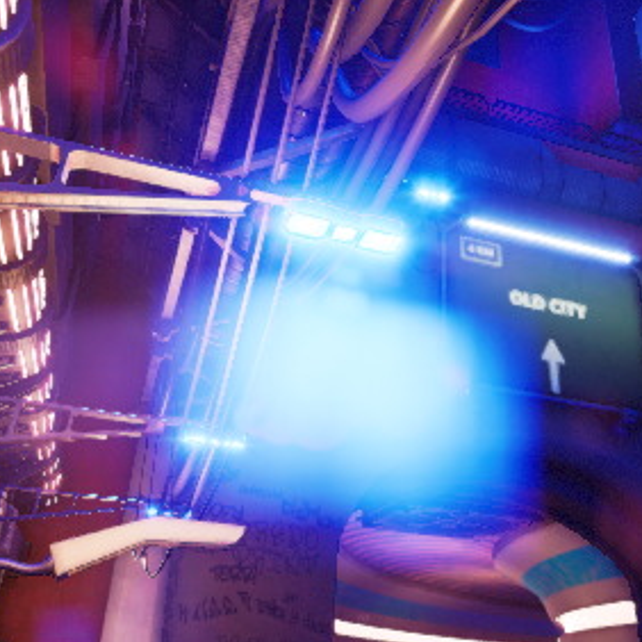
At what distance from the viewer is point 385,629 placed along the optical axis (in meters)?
53.7

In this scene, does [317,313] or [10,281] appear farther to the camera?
[317,313]

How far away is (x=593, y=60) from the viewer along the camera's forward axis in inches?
1660

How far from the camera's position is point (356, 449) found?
20.4 m

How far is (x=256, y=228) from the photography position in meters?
10.3

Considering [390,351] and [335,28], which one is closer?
[335,28]

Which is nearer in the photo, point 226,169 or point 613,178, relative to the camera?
point 226,169

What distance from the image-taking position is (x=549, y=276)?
948 inches

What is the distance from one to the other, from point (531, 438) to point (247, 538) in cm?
928

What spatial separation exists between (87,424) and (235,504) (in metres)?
4.99

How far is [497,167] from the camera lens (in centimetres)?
2827

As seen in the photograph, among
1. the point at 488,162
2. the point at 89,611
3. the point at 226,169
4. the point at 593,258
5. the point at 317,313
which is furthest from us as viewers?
the point at 488,162

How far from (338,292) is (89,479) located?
8755 mm

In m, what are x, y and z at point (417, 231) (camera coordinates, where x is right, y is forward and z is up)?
(3.21, 23.57, 3.01)

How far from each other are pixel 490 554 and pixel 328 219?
3891 centimetres

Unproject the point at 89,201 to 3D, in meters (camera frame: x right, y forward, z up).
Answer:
(-1.25, 4.00, 0.67)

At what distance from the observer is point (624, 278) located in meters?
25.0

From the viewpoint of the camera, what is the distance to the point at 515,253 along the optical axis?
2405 cm

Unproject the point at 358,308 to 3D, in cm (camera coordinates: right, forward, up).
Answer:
(119, 2224, 46)

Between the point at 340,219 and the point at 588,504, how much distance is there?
23371 millimetres

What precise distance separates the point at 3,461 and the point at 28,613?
6103 mm

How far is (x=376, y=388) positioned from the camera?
21.4 metres

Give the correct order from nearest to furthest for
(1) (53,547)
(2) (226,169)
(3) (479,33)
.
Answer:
1. (3) (479,33)
2. (1) (53,547)
3. (2) (226,169)
